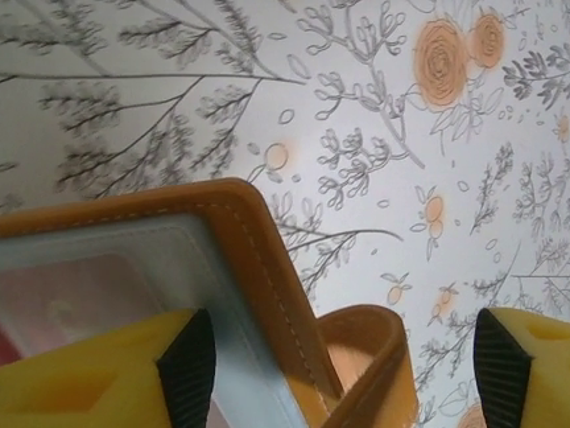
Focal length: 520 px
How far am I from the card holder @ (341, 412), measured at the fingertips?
Roughly 1.5 cm.
